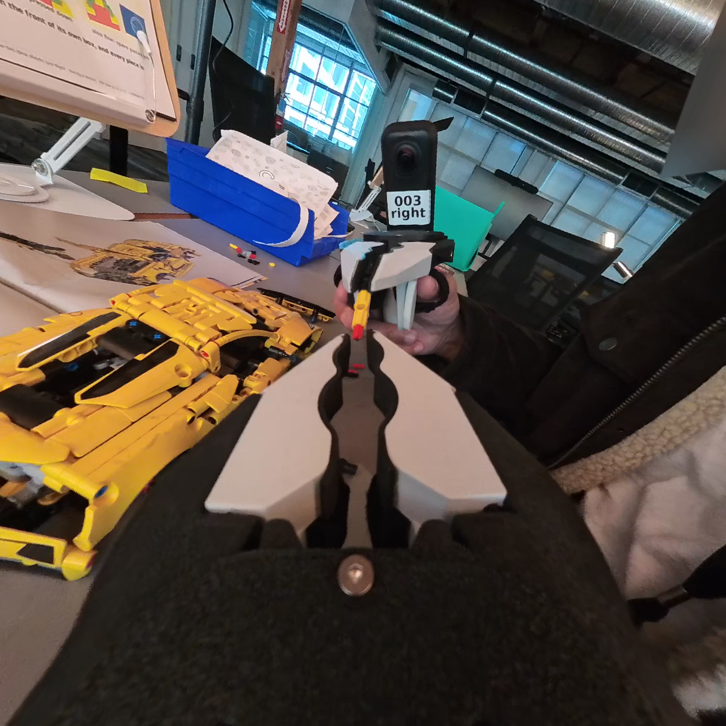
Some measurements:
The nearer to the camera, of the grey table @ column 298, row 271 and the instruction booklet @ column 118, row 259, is the instruction booklet.
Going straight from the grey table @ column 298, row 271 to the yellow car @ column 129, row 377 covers 427 mm.
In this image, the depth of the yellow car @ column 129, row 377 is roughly 152 mm.
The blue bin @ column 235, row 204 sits 526 mm from the camera.
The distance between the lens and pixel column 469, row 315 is 318 mm.
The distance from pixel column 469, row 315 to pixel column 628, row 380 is 142 mm.
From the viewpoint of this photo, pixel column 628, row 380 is 253 mm away.
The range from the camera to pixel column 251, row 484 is 68 mm.
